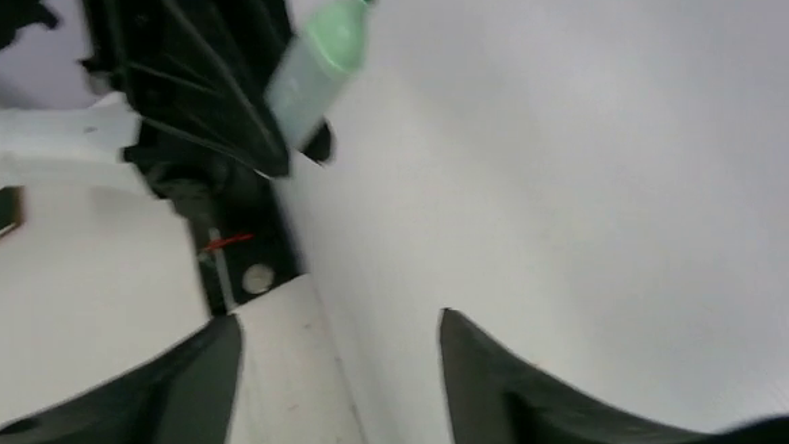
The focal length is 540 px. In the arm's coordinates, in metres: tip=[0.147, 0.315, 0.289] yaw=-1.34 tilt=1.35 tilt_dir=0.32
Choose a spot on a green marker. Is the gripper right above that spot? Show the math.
Green marker: pixel (324, 57)
Where the gripper would land: (497, 439)
Gap right in the image ≈ 0.005 m, after correcting for the viewing angle (in raw pixels, the point is left of the landing spot)
Gap up in the image ≈ 0.076 m
Image right, in the arm's axes = (cos(yaw), sin(yaw)) = (cos(-1.34), sin(-1.34)) = (0.229, -0.973)
Image up, in the arm's axes = (-sin(yaw), cos(yaw)) = (0.973, 0.229)
Move = gap right × image right + gap up × image up = 0.005 × (0.229, -0.973) + 0.076 × (0.973, 0.229) = (0.075, 0.013) m
Target = tip + move = (0.147, 0.315) + (0.075, 0.013) = (0.222, 0.328) m
Distance to move = √(0.075² + 0.013²) = 0.076 m
Lined up (within 0.02 m)? 0.076 ≥ 0.02, so no
